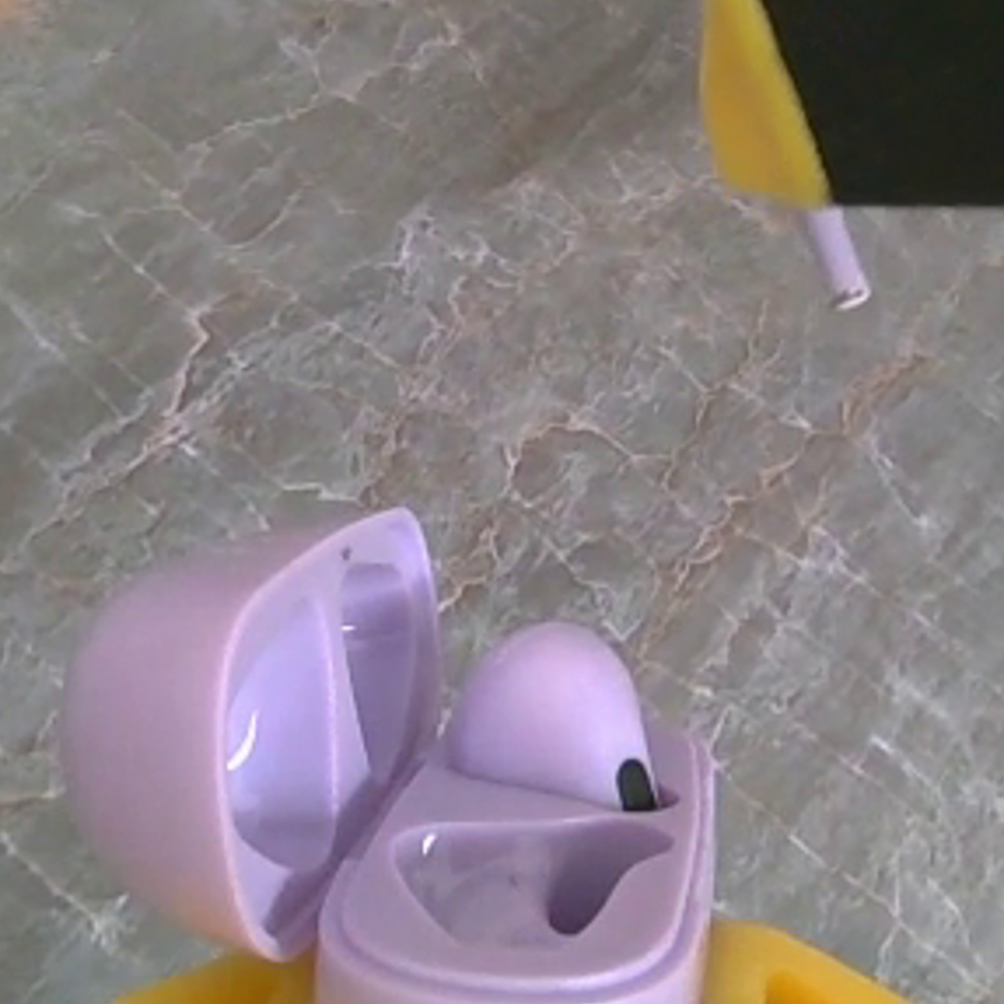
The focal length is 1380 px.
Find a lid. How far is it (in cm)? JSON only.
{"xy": [253, 694], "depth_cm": 7.5}
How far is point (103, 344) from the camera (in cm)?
22.7
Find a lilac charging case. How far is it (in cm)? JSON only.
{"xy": [264, 781], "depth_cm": 7.6}
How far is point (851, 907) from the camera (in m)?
0.235
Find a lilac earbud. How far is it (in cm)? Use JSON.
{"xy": [550, 718], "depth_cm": 8.6}
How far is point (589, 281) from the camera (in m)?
0.267
